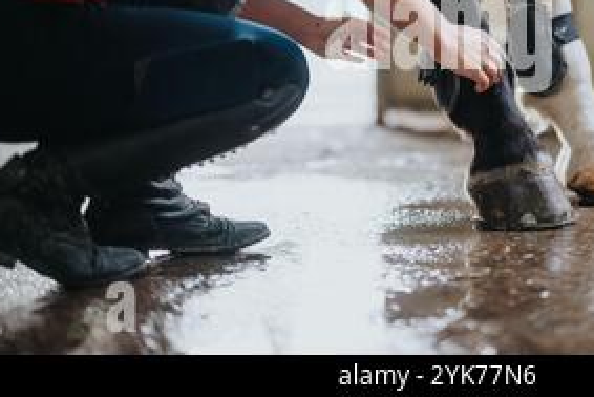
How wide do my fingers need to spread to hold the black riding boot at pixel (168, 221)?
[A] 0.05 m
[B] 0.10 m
B
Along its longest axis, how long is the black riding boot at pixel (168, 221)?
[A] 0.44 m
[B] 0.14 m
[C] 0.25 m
C
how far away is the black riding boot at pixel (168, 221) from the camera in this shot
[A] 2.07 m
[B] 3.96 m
A
